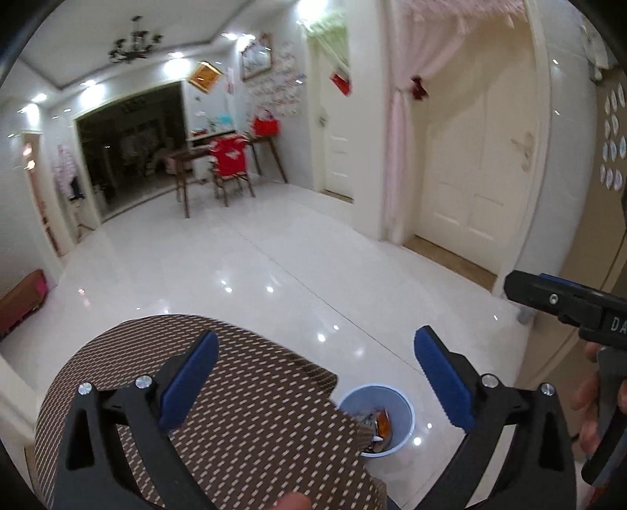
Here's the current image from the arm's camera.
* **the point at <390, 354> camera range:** 1.06 m
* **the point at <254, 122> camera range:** 2.79 m
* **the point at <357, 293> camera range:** 1.42 m
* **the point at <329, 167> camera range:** 2.68 m
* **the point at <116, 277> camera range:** 1.68 m
